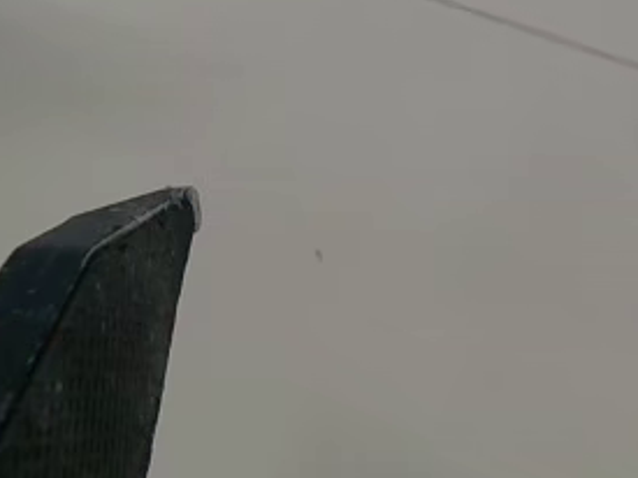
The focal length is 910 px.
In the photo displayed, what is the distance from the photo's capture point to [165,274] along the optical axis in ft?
0.32

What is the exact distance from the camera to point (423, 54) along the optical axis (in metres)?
0.25

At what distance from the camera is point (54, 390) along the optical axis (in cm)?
7.0

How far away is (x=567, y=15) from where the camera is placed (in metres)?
0.25

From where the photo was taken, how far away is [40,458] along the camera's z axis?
6.8 cm

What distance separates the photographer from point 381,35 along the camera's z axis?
0.851 feet

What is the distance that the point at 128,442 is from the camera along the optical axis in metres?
0.09

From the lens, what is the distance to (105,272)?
0.08 meters
